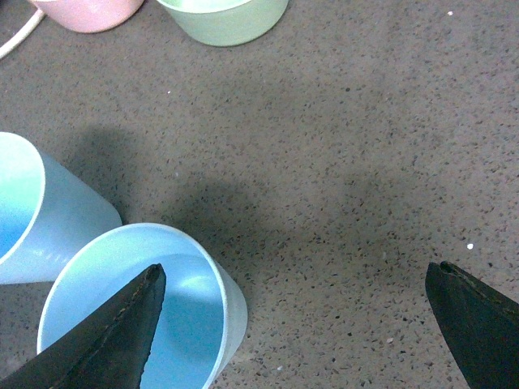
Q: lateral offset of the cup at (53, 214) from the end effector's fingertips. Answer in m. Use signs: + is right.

-0.106

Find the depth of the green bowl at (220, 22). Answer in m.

0.230

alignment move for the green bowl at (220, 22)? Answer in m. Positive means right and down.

[-0.037, -0.064]

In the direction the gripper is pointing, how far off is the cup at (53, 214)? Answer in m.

0.051

